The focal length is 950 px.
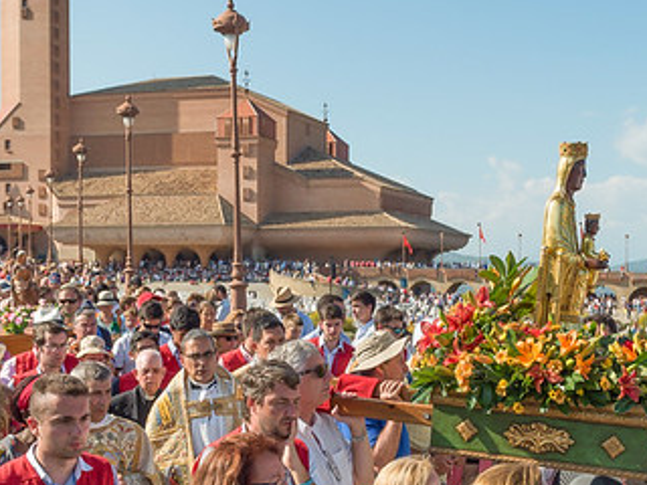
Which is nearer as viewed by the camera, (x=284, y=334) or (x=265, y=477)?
(x=265, y=477)

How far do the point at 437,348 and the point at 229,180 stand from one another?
75.5 meters

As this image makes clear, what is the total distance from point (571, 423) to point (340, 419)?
1.19 meters

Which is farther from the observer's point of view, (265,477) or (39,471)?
(39,471)

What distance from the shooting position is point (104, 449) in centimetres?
450

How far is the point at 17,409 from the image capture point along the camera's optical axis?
6.55 metres

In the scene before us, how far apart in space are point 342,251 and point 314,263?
9.41 ft

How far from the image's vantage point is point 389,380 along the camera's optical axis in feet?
15.6

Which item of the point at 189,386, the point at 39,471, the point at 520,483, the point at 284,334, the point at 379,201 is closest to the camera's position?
the point at 520,483

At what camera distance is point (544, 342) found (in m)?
3.99

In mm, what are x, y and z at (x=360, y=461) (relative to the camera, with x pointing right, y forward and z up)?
(184, 4486, -1056)

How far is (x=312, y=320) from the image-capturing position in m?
14.6

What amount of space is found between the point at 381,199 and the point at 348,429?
72806 mm

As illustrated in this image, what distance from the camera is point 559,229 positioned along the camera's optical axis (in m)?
5.89

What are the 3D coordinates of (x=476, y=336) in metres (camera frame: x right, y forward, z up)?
(0.71, 4.32, -0.44)

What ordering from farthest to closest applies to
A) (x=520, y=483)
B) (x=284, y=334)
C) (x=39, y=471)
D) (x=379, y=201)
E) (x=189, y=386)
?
(x=379, y=201)
(x=284, y=334)
(x=189, y=386)
(x=39, y=471)
(x=520, y=483)

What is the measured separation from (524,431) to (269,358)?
44.5 inches

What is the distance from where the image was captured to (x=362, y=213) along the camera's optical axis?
76.6 meters

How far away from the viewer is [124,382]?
7.54 metres

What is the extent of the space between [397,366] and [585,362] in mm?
1445

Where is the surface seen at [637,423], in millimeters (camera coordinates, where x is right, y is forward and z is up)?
(1281, 3726, -738)

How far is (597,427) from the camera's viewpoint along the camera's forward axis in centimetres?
382

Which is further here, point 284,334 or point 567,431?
point 284,334
